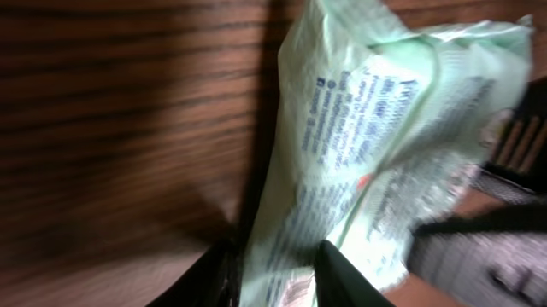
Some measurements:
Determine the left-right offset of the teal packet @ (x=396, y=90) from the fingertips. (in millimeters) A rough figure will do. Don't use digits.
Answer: Twenty-six millimetres right.
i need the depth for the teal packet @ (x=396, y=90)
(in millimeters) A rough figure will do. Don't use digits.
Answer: Fifty-eight millimetres.
